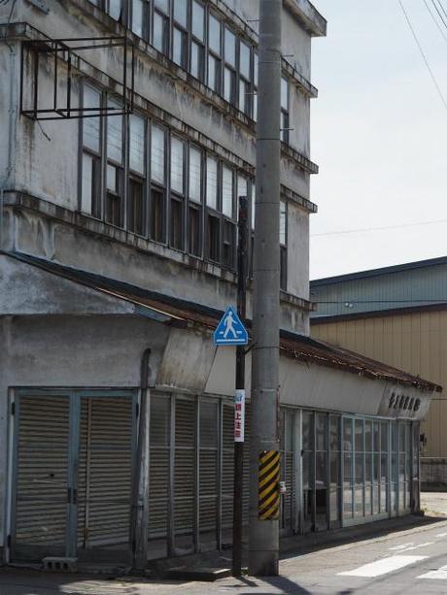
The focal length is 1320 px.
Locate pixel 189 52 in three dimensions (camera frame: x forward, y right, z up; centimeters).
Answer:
(2653, -68, 493)

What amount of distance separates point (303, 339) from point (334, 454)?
3246 mm

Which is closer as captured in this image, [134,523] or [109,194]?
[134,523]

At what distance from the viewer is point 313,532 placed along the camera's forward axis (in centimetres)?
2859

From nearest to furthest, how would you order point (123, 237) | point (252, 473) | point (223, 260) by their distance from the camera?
point (252, 473) → point (123, 237) → point (223, 260)

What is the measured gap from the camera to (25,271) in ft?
63.1

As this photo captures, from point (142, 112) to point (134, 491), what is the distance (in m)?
7.80

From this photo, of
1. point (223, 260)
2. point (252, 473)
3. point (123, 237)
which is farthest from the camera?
point (223, 260)

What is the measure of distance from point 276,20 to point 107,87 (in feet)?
12.7

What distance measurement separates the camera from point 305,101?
33875 mm

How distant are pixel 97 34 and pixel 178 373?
632 centimetres

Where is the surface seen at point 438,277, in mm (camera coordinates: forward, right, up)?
(63594, 10393, 985)

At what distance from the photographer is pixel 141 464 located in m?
19.2

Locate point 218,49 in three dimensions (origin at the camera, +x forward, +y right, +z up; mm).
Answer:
(28078, -114, 5283)

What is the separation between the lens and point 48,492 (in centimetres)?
2009

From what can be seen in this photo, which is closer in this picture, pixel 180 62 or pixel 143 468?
pixel 143 468

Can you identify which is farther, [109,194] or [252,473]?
[109,194]

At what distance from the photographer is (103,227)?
72.1 ft

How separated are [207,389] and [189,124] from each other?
6.35 meters

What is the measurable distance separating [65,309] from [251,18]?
1288cm

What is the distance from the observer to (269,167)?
1955 cm

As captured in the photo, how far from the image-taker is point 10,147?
19.8 m

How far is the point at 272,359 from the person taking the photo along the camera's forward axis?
19.2 m
